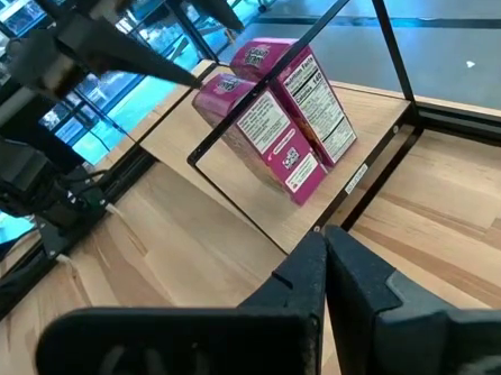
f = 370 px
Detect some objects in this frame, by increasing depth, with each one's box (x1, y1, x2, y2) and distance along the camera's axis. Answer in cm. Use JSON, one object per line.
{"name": "purple box", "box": [192, 74, 326, 204], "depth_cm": 29.2}
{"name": "purple box", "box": [230, 38, 356, 167], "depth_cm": 29.9}

